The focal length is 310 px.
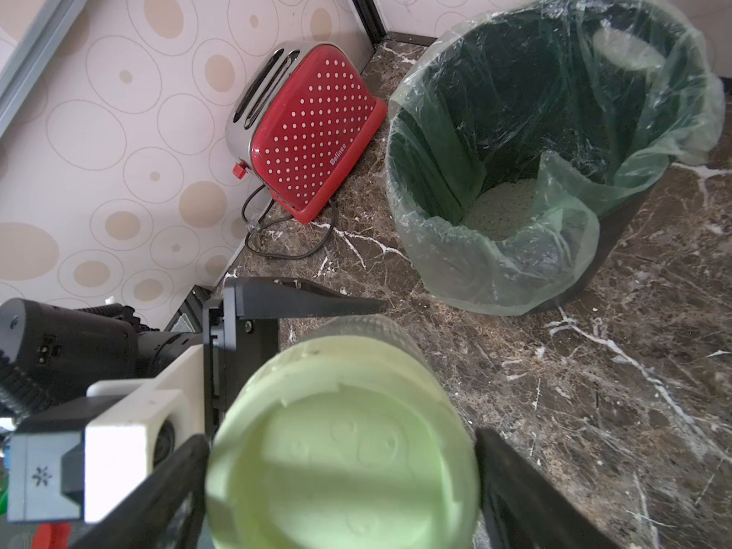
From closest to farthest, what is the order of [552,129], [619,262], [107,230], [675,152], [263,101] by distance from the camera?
[675,152]
[552,129]
[619,262]
[263,101]
[107,230]

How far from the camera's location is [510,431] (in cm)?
39.0

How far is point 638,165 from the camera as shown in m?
0.183

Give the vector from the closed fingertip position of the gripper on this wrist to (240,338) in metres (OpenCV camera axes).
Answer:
(-0.063, -0.017, 0.070)

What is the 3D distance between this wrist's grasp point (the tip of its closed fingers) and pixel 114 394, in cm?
10.0

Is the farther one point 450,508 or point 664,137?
point 664,137

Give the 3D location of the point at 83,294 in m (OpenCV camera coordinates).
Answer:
(-0.574, 0.038, 0.576)

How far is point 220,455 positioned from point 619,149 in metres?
0.379

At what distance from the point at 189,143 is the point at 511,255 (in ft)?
2.063

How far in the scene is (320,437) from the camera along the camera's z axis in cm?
8.8

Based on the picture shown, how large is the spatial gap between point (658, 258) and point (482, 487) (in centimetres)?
42.5

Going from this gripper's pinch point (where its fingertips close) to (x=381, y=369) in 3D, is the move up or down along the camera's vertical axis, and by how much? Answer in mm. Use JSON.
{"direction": "up", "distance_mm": 26}

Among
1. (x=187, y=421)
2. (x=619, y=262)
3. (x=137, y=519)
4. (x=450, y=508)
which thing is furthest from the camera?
(x=619, y=262)

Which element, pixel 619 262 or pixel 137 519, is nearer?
pixel 137 519

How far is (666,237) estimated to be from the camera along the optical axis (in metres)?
0.385

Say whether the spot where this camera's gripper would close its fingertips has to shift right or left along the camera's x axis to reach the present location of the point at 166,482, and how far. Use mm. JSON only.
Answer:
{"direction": "left", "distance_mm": 42}

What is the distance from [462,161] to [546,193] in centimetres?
18.7

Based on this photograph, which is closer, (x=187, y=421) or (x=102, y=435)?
(x=102, y=435)

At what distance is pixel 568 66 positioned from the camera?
27.7cm

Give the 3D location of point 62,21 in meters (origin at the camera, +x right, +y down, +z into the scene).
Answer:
(-0.410, -0.319, 0.378)

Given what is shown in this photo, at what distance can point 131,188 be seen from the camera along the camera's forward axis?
0.550 m

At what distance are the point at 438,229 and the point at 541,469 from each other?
311 mm

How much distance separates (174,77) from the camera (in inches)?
20.36

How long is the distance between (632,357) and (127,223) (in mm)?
815

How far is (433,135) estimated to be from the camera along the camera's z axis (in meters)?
0.318

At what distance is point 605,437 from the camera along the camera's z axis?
35.5 cm

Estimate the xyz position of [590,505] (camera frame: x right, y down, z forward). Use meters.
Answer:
(0.233, 0.226, 0.344)
